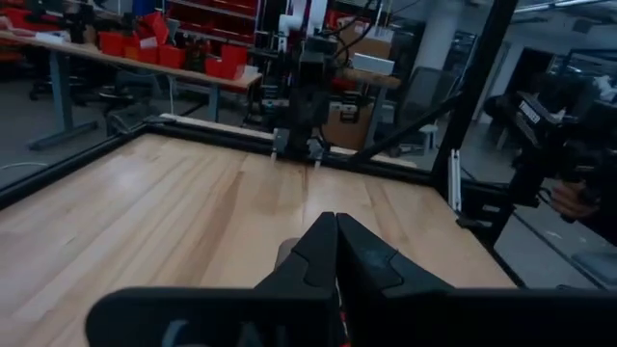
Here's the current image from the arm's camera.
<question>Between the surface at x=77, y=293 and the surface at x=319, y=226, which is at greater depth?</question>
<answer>surface at x=77, y=293</answer>
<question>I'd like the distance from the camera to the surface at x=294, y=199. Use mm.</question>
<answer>604</answer>
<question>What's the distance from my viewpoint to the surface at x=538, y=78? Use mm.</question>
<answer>4829</answer>
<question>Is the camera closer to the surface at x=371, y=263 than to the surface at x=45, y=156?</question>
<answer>yes</answer>
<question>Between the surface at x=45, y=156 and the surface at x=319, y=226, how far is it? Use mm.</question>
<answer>3207</answer>
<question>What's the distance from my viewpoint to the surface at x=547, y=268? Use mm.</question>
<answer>2323</answer>
